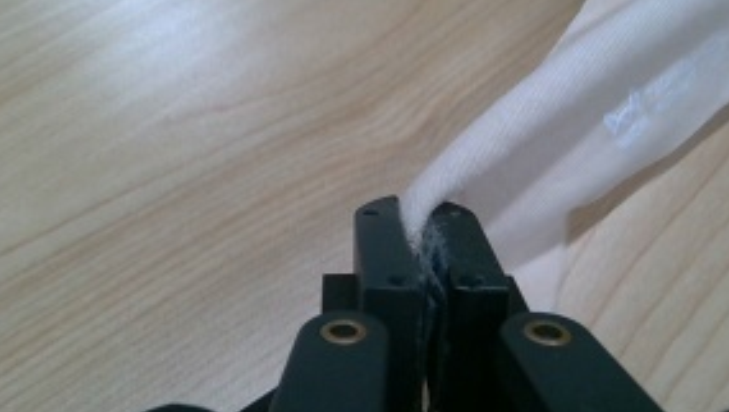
Looking at this photo, what's the depth of the point at column 686, row 362 (mm)? Reply in plain English.
It's roughly 120 millimetres from the lens.
Where in the image can you see the table?
column 70, row 124
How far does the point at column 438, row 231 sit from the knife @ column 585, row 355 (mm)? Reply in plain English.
This photo doesn't show any knife.
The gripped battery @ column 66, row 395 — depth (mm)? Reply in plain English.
This photo doesn't show any gripped battery.
